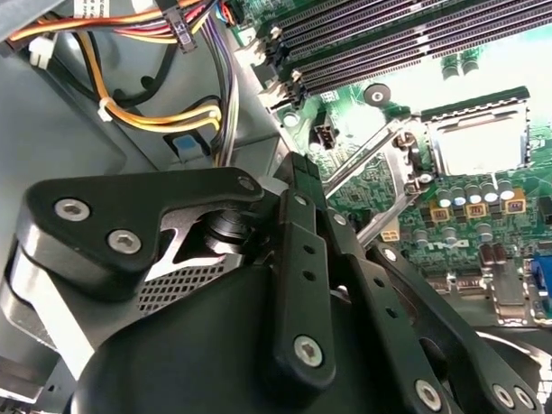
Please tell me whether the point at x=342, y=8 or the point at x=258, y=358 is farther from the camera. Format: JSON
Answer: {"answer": "point at x=342, y=8"}
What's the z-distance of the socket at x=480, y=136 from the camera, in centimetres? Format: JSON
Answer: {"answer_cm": 16.0}
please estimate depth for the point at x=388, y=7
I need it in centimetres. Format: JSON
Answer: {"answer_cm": 12.9}
